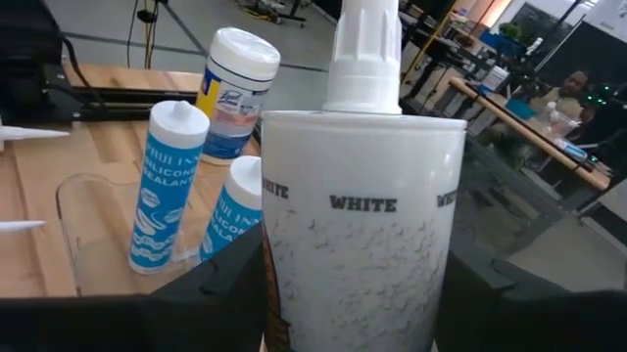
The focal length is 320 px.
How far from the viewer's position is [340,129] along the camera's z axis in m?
0.06

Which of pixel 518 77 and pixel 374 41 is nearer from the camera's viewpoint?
pixel 374 41

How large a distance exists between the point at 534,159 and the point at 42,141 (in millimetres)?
2960

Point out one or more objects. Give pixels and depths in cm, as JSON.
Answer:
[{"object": "orange-and-white sealant tube", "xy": [361, 256], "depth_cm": 6.6}]

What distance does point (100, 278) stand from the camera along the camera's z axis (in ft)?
1.17

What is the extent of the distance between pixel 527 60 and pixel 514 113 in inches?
59.43

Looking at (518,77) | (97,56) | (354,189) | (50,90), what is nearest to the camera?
(354,189)

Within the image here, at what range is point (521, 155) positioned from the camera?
256.2 cm

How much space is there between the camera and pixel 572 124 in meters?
2.25

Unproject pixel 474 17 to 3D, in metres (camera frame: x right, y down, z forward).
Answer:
(1.977, -1.929, 3.795)

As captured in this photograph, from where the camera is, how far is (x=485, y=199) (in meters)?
2.71

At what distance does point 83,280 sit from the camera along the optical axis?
1.138 feet

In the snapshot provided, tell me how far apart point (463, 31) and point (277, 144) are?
4240mm

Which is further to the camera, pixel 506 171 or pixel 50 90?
pixel 506 171

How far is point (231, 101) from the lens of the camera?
0.49m

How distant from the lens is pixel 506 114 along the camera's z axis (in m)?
2.29

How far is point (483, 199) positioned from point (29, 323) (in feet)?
10.17

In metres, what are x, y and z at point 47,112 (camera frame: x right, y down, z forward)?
(-0.389, -0.095, 0.465)
